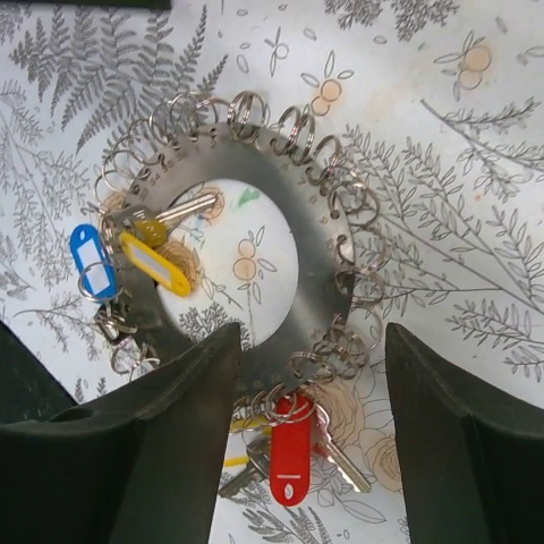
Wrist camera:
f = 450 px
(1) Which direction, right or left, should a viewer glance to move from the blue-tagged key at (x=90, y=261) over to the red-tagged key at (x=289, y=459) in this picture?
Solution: right
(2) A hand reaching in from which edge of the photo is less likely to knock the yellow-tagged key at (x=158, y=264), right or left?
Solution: right
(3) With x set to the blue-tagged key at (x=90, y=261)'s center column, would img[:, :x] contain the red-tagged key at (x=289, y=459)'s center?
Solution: no
